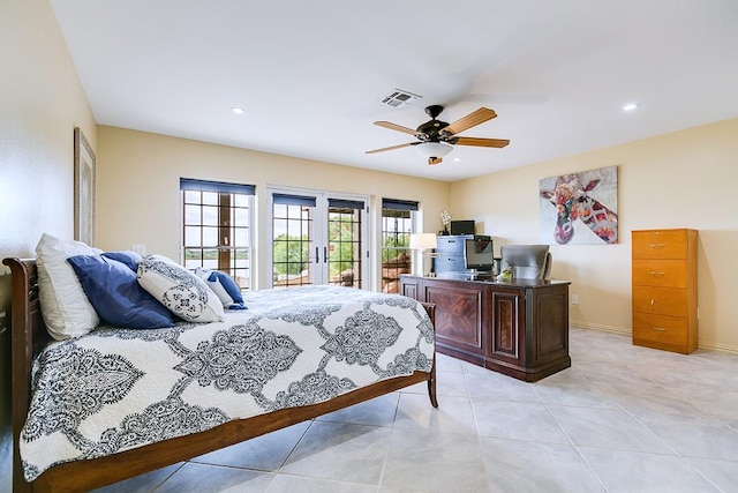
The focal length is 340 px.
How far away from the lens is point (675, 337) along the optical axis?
143 inches

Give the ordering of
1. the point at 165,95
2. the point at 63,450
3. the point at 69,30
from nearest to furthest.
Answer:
the point at 63,450, the point at 69,30, the point at 165,95

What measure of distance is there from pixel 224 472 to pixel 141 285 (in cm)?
104

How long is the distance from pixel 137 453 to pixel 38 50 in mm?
1926

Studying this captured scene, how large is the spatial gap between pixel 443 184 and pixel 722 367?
4515 mm

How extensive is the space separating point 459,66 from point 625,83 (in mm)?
1416

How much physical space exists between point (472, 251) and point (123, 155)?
3978 millimetres

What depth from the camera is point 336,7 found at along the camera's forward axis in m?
1.85

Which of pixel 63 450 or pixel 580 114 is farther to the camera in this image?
pixel 580 114

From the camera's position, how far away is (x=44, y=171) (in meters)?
1.79

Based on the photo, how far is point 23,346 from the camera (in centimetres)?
121

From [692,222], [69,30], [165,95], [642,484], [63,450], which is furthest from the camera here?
[692,222]

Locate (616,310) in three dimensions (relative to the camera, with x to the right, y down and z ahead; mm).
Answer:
(3203, 821, 4430)

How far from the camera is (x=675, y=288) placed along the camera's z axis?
3629 millimetres

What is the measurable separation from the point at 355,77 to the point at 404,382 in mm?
2238

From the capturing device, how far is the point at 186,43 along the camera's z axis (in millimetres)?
2178

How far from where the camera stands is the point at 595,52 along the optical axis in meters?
2.27

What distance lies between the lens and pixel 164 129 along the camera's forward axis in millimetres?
3730

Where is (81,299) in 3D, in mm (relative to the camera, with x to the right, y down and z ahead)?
(-1199, 221, 1426)

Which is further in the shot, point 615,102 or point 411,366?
point 615,102

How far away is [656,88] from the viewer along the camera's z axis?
279 centimetres

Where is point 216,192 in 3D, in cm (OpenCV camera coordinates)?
(-192, -68, 430)

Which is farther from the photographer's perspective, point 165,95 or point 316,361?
point 165,95
